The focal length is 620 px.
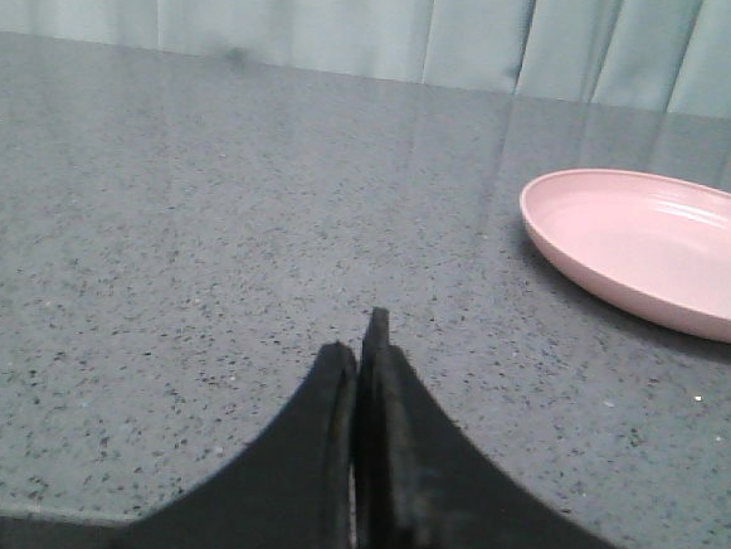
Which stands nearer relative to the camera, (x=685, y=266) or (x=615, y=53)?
(x=685, y=266)

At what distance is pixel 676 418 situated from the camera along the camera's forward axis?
26.8 cm

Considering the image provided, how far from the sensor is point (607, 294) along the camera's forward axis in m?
0.32

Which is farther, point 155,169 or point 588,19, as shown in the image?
point 588,19

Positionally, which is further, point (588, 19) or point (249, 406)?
point (588, 19)

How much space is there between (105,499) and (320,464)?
0.517 ft

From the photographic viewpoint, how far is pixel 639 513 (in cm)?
22.2

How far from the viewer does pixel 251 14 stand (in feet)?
2.37

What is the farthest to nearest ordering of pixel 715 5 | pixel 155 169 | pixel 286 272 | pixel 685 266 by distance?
pixel 715 5 > pixel 155 169 > pixel 685 266 > pixel 286 272

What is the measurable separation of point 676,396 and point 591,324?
56 millimetres

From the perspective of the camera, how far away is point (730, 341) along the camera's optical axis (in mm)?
307

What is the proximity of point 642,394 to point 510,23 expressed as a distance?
1.827 feet

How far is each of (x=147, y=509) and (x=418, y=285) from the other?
18.4 cm

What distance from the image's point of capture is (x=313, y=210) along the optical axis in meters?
0.41

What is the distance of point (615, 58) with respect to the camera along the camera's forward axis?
73.6 centimetres

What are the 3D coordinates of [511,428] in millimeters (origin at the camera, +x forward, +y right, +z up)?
(251, 58, -62)

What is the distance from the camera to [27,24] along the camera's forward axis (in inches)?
28.91

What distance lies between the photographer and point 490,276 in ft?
1.18

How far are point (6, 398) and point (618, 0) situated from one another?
0.72 m

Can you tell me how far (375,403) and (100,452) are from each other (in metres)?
0.15

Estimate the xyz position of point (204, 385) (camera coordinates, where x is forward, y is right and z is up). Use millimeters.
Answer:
(254, -65, -45)

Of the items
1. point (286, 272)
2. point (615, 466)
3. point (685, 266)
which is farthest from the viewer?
point (685, 266)

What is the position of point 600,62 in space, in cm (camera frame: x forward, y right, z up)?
(73.8, 28.4, 25.6)
